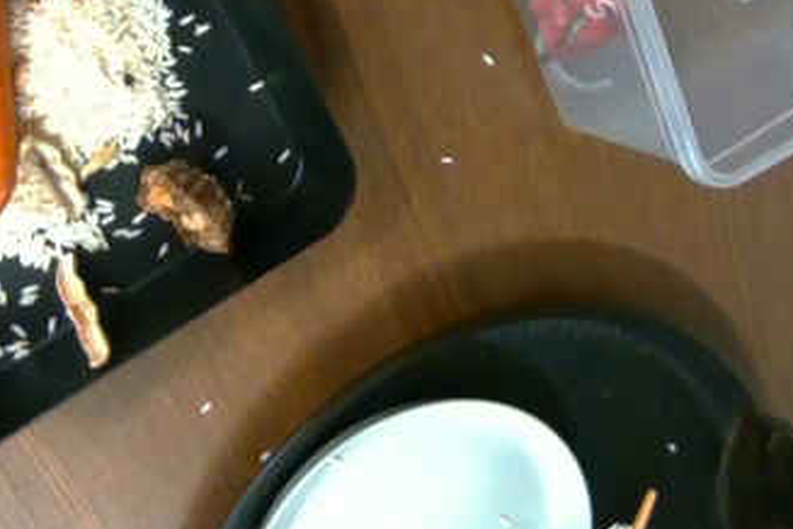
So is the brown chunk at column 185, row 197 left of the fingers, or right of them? Left
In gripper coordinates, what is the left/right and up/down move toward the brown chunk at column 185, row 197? 0.062m to the left, 0.070m down
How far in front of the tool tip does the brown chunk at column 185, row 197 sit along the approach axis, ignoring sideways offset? 0.201m
